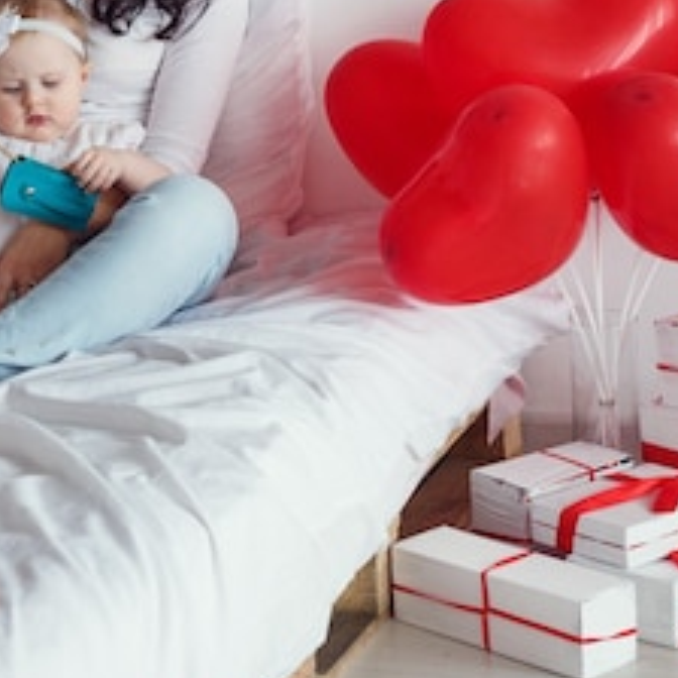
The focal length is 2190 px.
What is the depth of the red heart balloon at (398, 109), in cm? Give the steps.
Endpoints: (350, 48), (414, 174)
Actual size ≈ 14.1 cm
Size in pixels = sqrt((414 - 350)^2 + (174 - 48)^2) = 141 px
Distance = focal length * actual size / size in pixels = 2190 * 14.1 / 141 = 219.0 cm
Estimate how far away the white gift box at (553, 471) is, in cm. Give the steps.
Endpoints: (470, 510), (632, 464)
Actual size ≈ 15.7 cm
Size in pixels = sqrt((632 - 470)^2 + (510 - 464)^2) = 168 px
Distance = focal length * actual size / size in pixels = 2190 * 15.7 / 168 = 204.7 cm
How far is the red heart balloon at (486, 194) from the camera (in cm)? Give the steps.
Endpoints: (489, 91), (487, 302)
Actual size ≈ 18.3 cm
Size in pixels = sqrt((489 - 487)^2 + (302 - 91)^2) = 211 px
Distance = focal length * actual size / size in pixels = 2190 * 18.3 / 211 = 189.9 cm
